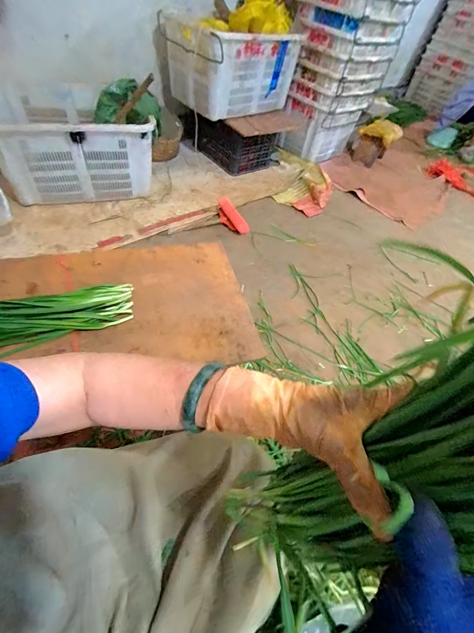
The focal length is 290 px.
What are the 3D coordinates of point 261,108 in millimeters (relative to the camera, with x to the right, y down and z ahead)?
(129, -1112, 1573)

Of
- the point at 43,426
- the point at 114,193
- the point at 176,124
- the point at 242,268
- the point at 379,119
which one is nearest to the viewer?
the point at 43,426

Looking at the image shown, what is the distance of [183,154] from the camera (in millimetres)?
1695

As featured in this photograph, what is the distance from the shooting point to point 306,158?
6.204ft

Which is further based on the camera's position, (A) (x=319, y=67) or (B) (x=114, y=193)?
(A) (x=319, y=67)

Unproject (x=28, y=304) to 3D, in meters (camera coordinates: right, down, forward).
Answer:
(-0.426, -0.025, 0.598)

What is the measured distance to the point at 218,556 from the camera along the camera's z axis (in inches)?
14.37

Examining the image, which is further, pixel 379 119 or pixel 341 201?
pixel 379 119

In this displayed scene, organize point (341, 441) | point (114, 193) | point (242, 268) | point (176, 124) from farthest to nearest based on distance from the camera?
point (176, 124), point (114, 193), point (242, 268), point (341, 441)

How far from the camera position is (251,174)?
5.914 ft

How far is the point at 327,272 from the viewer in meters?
1.366

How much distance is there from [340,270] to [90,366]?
51.92 inches

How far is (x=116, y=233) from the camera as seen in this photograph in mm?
1273

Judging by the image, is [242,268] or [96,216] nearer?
[242,268]

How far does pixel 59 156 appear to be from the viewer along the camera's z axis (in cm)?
117.4

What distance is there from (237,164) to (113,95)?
714 mm

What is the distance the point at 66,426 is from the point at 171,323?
402 millimetres

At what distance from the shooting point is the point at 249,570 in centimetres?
37.1

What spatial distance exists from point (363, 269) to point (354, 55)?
113.9cm

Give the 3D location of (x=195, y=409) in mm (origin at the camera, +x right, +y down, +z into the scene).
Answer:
(-36, 80, 251)

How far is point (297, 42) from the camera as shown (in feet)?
4.816

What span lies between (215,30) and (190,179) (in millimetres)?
621

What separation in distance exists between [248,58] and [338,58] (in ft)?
1.732
